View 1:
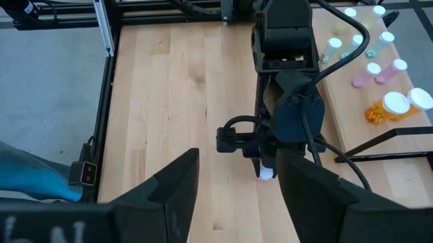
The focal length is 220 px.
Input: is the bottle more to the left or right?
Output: right
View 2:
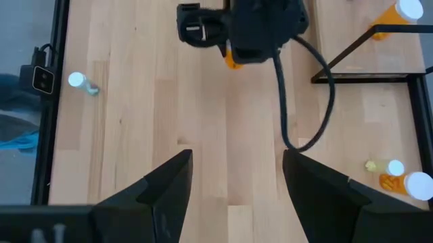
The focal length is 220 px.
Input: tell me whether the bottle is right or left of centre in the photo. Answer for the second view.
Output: right
